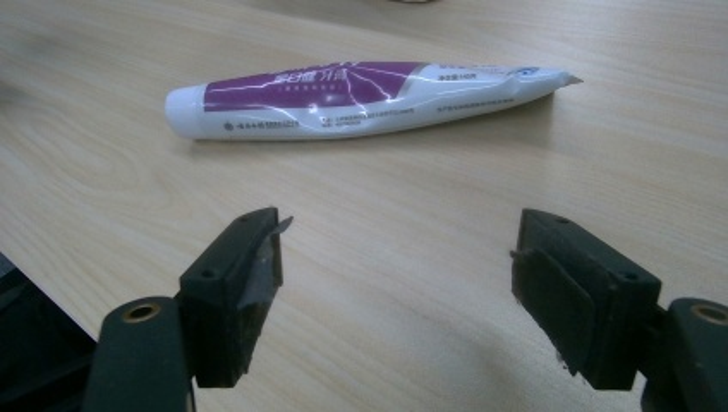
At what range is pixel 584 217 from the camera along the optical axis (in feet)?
0.499

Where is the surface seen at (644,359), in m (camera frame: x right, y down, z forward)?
(0.051, 0.028, 0.066)

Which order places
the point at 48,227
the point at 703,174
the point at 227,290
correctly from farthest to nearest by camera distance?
the point at 48,227 → the point at 703,174 → the point at 227,290

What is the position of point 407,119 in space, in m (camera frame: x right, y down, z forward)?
(0.021, -0.041, 0.178)

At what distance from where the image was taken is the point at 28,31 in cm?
33.6

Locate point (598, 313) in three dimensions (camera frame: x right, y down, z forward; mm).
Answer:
(43, 20, 68)

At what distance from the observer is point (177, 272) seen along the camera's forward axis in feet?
0.553

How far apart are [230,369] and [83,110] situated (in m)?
0.267

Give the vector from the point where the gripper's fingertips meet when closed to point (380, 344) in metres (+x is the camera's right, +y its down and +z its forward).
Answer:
(-0.003, 0.044, 0.025)

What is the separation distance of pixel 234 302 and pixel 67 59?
34.2 centimetres

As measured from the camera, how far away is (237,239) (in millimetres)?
79

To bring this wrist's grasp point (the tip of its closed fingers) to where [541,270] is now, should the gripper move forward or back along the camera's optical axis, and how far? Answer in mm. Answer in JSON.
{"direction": "back", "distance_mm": 27}

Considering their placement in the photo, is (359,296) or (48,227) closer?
(359,296)

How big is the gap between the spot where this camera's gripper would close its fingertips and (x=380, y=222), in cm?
5.4

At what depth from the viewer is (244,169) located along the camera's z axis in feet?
0.650

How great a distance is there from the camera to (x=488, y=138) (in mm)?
183

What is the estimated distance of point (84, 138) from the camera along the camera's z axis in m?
0.236

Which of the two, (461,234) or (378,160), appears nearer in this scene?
(461,234)

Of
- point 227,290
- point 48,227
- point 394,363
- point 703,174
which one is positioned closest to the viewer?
point 227,290

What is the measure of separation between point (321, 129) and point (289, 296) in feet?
0.272

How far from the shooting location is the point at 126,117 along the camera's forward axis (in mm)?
241

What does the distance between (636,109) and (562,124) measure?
0.035m

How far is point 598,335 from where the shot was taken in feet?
0.224

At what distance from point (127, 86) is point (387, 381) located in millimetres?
262

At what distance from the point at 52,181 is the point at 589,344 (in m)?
0.273

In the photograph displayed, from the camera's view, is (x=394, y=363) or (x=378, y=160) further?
(x=378, y=160)

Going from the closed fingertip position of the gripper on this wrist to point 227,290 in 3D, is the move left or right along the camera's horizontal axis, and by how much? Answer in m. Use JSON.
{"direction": "left", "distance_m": 0.032}
